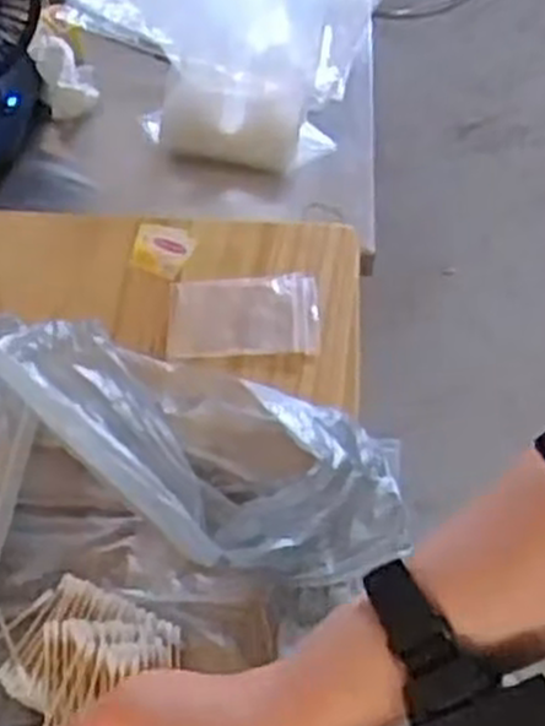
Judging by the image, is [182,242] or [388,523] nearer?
[388,523]

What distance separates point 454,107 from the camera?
63.71 inches

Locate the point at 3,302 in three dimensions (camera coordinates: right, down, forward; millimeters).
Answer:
(-211, -48, 764)

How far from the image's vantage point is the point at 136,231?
2.532 feet

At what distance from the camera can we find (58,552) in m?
0.610

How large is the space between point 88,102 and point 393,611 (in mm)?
636

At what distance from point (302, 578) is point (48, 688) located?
0.155m

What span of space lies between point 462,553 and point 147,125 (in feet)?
1.909

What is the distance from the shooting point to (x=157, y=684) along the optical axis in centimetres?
47.1

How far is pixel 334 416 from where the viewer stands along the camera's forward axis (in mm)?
649

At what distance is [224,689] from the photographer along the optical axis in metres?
0.465

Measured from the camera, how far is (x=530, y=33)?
1.723 metres

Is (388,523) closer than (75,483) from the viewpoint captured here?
Yes

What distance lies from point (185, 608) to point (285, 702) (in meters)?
0.155

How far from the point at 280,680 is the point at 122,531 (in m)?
0.194

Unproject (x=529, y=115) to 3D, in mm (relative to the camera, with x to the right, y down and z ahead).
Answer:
(430, -416, 1641)

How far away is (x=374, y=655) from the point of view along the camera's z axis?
1.468 ft

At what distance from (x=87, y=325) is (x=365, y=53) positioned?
51.1 cm

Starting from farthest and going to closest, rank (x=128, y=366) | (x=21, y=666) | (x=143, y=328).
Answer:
(x=143, y=328) → (x=128, y=366) → (x=21, y=666)

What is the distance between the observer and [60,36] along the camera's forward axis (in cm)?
92.8

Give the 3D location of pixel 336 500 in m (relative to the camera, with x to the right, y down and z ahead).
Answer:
(0.038, 0.081, 0.588)

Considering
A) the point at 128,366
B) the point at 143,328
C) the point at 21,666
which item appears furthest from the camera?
the point at 143,328
